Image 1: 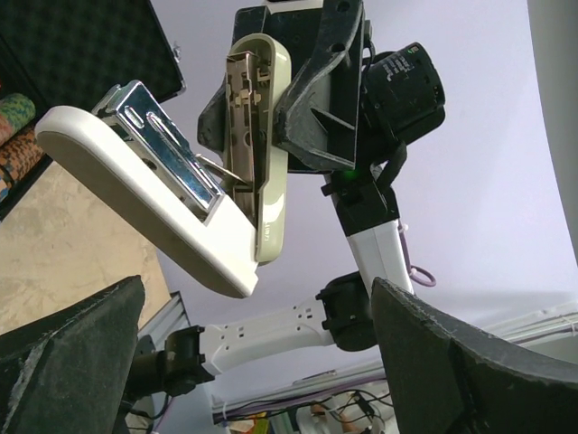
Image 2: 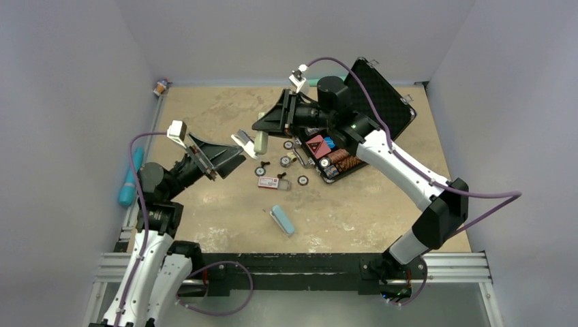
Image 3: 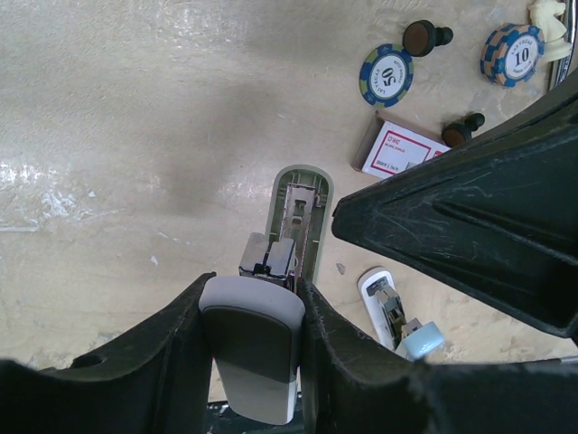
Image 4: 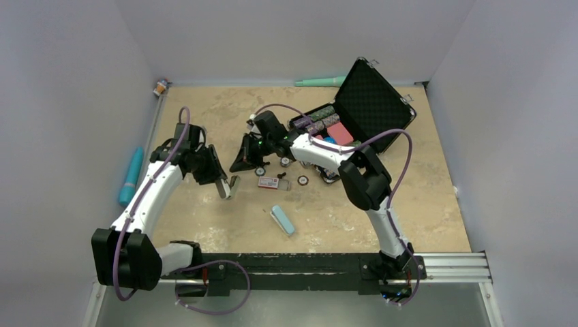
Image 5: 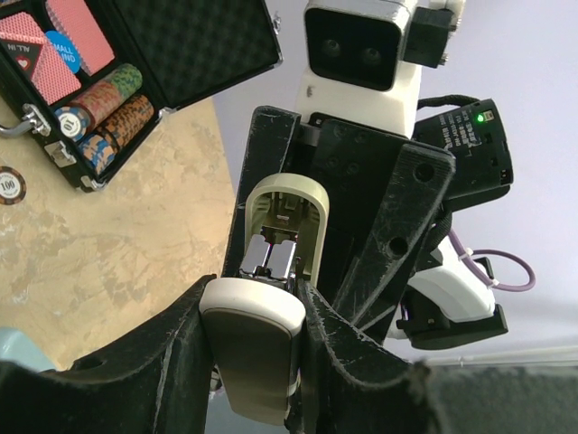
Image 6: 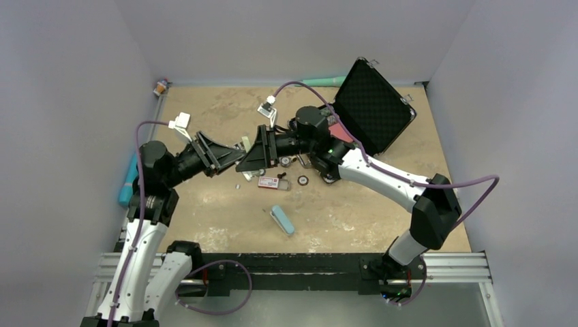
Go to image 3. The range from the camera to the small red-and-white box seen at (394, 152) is 267 mm.
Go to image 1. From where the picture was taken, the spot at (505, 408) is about 63 mm away.
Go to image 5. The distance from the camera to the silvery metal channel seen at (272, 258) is 130 mm.
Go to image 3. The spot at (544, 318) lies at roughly 120 mm from the camera.
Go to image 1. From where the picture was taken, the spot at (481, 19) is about 808 mm away.
